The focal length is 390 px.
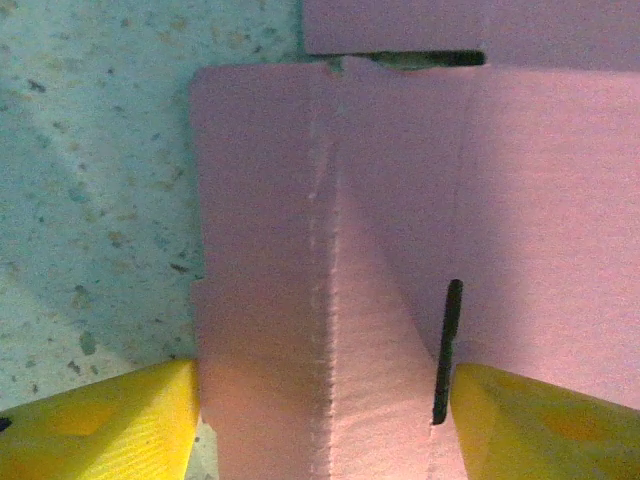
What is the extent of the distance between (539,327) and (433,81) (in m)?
0.072

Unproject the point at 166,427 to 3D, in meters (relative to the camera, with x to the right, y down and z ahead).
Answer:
(-0.031, 0.038, 0.078)

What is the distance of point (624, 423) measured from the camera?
0.063 metres

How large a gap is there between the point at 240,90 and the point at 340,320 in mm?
51

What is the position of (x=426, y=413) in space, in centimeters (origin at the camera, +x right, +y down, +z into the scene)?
(2.8, 4.6, 10.1)

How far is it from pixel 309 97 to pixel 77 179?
4.9 centimetres

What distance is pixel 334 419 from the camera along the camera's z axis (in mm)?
92

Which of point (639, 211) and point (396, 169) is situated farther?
point (639, 211)

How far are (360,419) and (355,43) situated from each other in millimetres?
85

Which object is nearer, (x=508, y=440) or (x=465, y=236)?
(x=508, y=440)

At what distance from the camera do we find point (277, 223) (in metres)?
0.079

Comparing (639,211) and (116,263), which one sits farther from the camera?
(639,211)

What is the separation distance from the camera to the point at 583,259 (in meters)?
0.103

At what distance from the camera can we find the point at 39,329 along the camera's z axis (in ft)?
0.273

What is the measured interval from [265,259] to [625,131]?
0.093m

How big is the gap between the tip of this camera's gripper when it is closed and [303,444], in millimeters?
16

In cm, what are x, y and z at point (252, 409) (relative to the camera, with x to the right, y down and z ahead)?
(-1.6, 4.1, 9.3)

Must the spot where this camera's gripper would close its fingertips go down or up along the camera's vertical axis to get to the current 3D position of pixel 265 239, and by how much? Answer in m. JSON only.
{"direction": "up", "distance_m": 0.034}

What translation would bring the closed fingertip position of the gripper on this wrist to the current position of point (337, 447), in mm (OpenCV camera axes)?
(3, 16, 1)

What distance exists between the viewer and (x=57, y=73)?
7.2cm

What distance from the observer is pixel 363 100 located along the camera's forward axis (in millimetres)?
75

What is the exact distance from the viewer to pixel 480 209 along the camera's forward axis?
89mm

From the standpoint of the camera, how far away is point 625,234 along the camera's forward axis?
0.105m

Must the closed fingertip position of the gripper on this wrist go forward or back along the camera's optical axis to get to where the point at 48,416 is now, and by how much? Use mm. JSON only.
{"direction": "back", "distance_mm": 27}

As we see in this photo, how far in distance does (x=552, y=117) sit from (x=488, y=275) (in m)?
0.039
